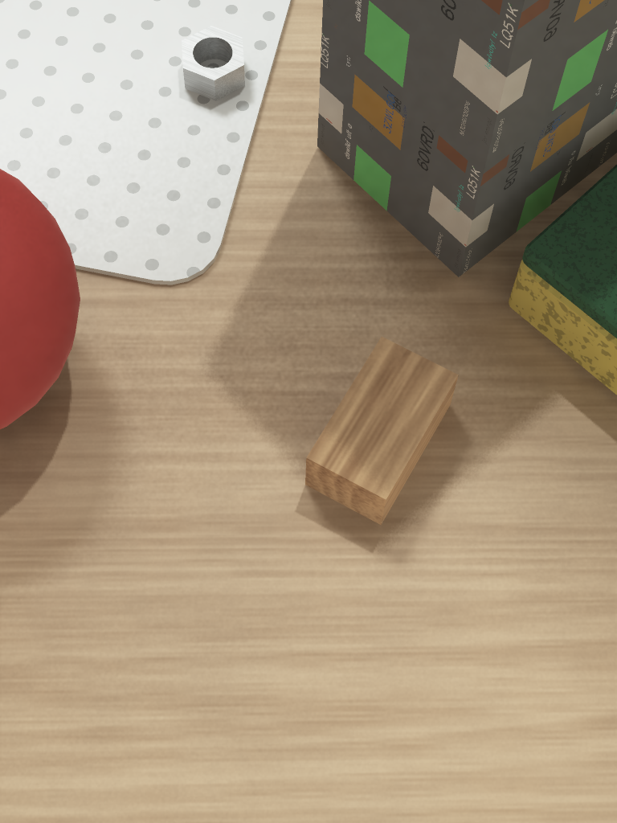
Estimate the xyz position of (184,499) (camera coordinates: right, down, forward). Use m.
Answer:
(-0.034, 0.024, 0.348)

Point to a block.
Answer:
(380,430)

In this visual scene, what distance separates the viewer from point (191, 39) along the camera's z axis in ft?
1.320

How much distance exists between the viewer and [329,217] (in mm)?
389

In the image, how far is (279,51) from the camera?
41.7 cm

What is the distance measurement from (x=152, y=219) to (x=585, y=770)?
0.200 metres

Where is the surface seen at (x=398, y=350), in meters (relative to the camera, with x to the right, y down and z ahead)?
(0.025, -0.017, 0.348)

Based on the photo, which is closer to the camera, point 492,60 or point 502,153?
point 492,60

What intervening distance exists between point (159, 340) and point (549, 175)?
0.407ft

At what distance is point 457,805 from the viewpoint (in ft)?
1.032

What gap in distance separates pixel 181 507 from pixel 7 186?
3.81 inches

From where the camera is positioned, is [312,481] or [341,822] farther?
[312,481]

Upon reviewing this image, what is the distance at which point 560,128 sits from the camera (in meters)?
0.349

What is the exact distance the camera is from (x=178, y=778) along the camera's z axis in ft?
1.038

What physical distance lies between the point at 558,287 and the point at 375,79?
76mm

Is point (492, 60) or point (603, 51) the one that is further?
point (603, 51)

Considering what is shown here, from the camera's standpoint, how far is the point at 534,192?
1.223 ft

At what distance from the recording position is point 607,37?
1.068ft
